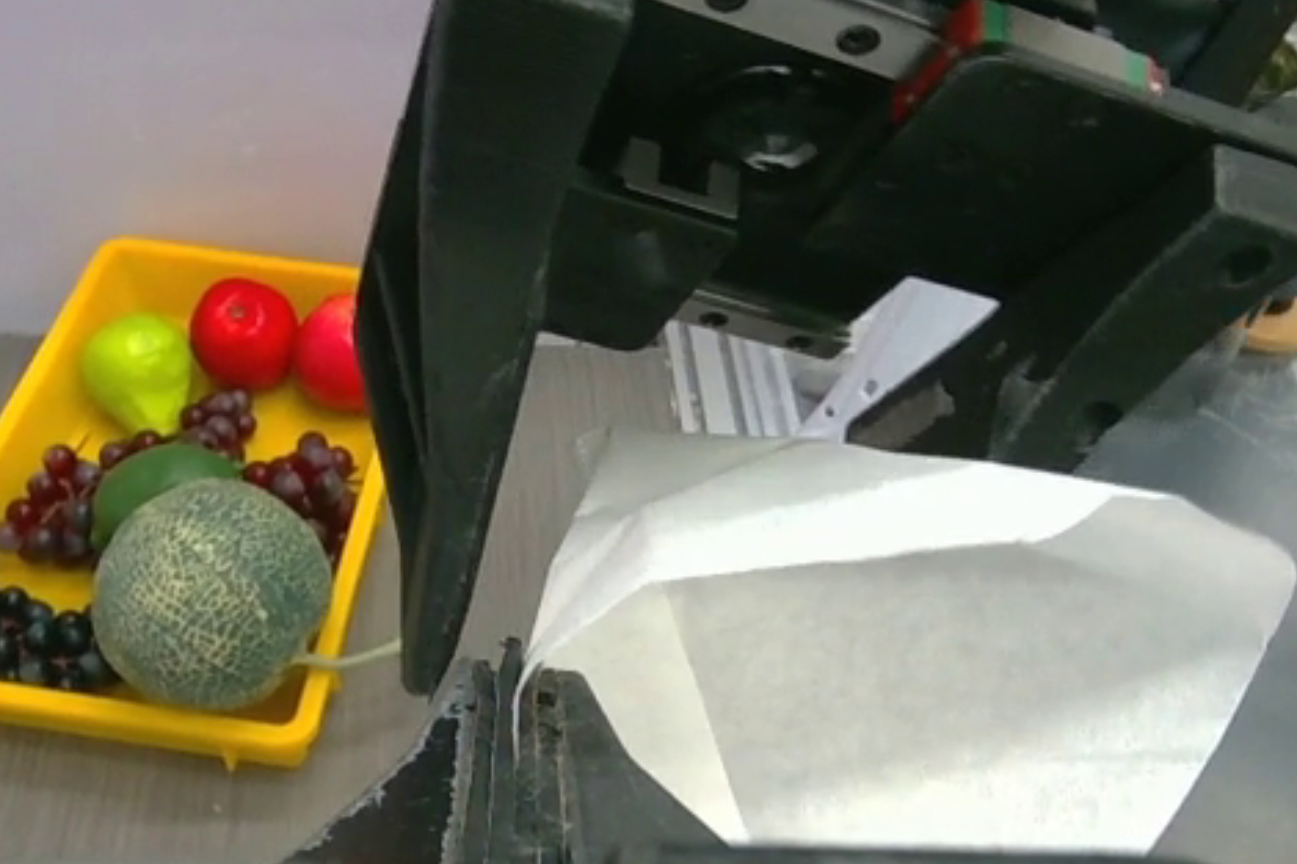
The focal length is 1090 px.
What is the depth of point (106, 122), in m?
0.72
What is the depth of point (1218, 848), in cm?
61.7
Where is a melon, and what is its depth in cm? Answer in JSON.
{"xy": [213, 583], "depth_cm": 51.2}
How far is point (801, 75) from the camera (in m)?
0.16
